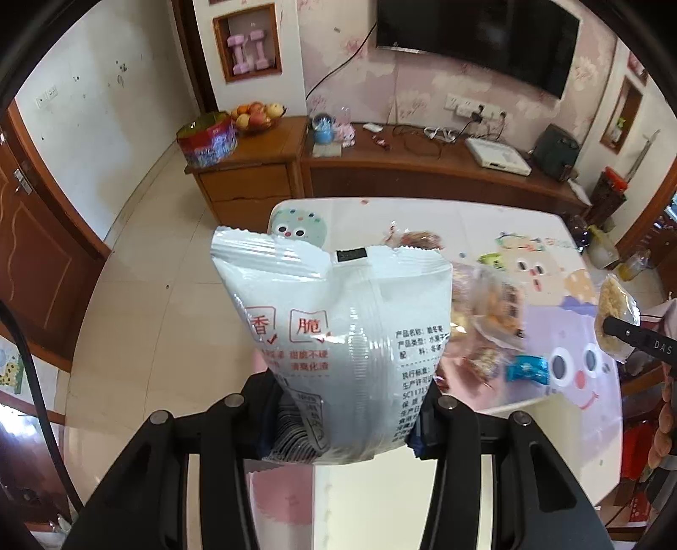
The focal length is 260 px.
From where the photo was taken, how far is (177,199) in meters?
1.52

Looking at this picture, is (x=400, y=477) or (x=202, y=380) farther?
(x=202, y=380)

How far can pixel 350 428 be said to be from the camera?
0.224 ft

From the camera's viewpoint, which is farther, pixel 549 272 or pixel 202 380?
pixel 202 380

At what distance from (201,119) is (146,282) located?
918mm

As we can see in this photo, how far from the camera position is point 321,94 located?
1.07m

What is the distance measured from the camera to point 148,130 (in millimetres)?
1493

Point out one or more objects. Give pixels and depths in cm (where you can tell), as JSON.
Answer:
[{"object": "table", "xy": [423, 220], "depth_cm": 43.5}, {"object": "white snack pouch", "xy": [338, 338], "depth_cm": 6.6}, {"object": "television", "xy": [478, 38]}]

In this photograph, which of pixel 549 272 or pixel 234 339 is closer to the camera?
pixel 549 272

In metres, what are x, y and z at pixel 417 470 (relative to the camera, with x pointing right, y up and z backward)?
(0.097, -0.220, -0.245)

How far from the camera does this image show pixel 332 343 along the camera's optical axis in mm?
66

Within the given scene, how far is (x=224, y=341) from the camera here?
101.4cm

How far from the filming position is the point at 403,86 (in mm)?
995

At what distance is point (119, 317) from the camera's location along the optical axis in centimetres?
107.4

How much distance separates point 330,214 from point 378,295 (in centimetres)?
39.2

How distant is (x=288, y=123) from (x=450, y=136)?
0.84 m

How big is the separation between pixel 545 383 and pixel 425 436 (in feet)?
1.17

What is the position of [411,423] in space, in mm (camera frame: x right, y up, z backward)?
(24, -43, -72)
